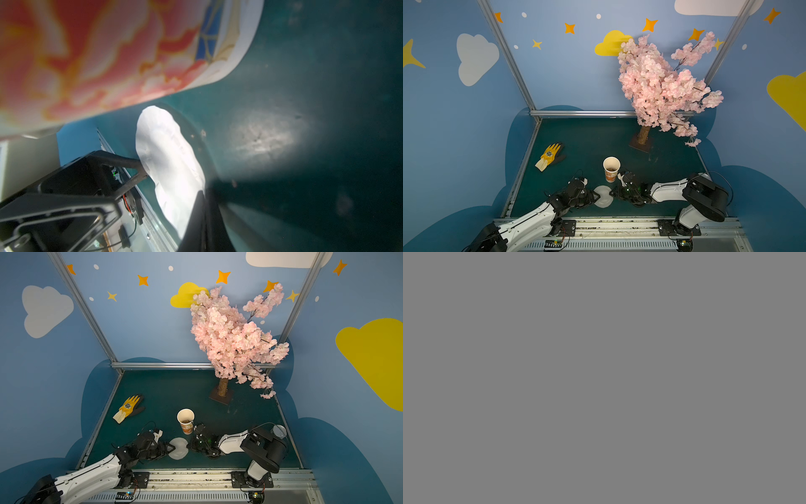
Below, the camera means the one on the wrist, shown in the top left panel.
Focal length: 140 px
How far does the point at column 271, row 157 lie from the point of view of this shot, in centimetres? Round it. 6 cm.
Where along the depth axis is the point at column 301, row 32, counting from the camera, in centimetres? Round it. 5 cm.
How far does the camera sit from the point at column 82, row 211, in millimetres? 117 mm.
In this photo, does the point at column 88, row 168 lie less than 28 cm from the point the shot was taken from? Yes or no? Yes.
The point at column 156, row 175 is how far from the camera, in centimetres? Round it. 15 cm.
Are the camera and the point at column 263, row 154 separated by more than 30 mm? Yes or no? Yes.
